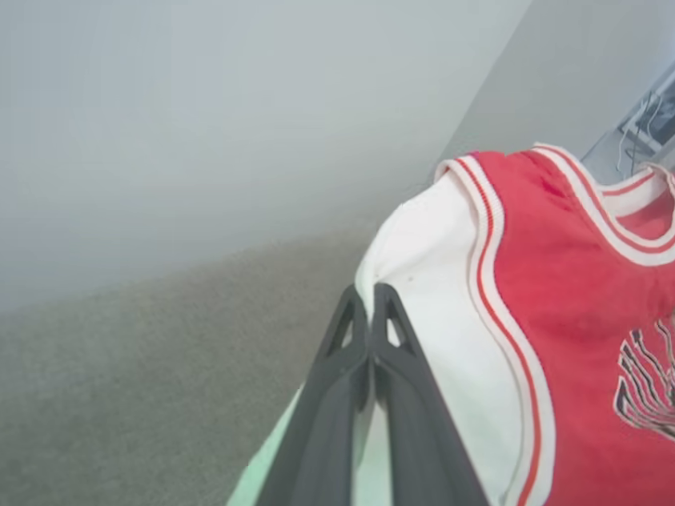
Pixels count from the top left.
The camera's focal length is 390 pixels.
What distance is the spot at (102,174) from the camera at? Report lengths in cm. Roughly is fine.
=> 34 centimeters
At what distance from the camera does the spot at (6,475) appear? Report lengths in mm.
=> 188 millimeters
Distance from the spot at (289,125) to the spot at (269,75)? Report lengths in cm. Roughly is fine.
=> 6 centimeters
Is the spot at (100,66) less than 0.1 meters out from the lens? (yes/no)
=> no
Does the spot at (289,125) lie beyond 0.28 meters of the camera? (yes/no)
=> yes
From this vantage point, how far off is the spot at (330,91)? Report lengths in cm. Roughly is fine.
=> 38 centimeters
